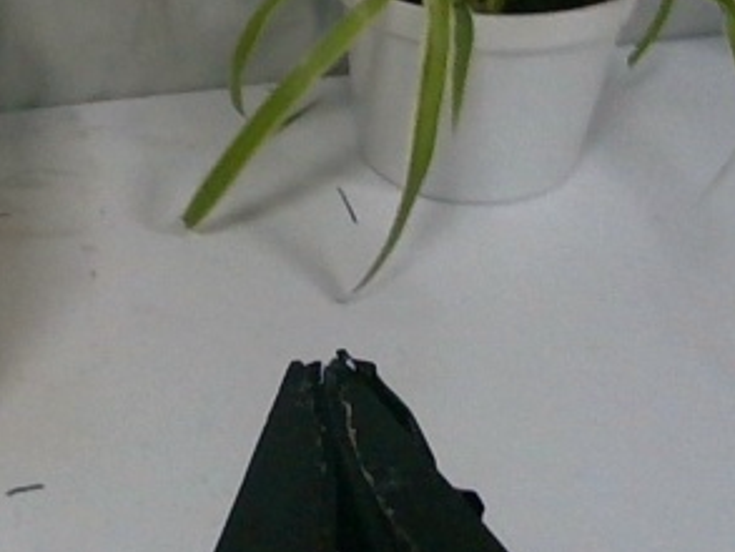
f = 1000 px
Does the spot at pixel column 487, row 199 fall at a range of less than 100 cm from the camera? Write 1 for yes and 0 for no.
1
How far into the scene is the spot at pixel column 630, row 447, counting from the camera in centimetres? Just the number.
47.9
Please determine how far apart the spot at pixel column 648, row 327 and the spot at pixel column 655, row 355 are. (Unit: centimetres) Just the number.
2.1
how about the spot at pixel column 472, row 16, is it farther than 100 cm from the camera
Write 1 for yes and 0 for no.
0
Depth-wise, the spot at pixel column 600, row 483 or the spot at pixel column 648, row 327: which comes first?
spot at pixel column 600, row 483
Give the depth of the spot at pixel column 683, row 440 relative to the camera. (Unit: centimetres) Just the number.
48.4
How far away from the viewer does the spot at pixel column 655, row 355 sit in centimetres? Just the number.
52.9
